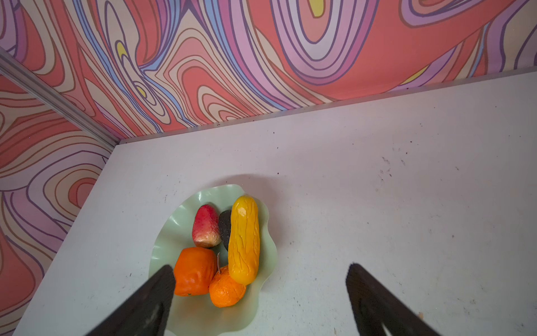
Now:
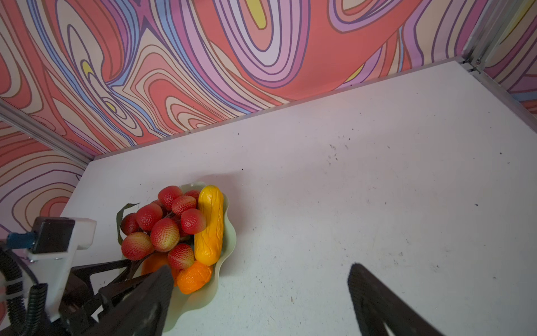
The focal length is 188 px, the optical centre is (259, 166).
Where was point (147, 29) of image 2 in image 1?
[188, 11]
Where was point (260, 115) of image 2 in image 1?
[298, 114]
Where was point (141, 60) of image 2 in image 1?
[178, 44]
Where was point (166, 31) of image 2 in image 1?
[209, 14]
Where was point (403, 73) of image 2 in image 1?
[476, 80]
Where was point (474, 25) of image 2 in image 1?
out of view
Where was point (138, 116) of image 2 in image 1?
[167, 103]
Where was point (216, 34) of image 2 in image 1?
[263, 20]
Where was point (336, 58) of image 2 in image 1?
[396, 56]
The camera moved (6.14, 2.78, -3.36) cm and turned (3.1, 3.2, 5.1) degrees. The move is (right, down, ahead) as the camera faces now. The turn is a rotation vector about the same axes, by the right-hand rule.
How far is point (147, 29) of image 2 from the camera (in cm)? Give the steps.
Match in image 1: (188, 11)
Lens distortion: small, but non-square pixels can throw off triangulation
Estimated depth ≈ 41.7 cm
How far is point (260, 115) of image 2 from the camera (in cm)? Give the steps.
Match in image 1: (298, 114)
Lens distortion: small
Corrected for the turn = (298, 114) rotated by (-3.1, -3.2, -5.1) degrees = (283, 123)
Shift in x = 283 − 260 = 23 px
Pixels from centre = 283 − 259 = 24 px
Depth = (focal length × move right − pixels from centre × move ahead) / shift = (188 × 6.14 − 24 × (-3.36)) / 23 = (1154.32 − (-80.64)) / 23 = 1234.96 / 23 = 53.7 cm
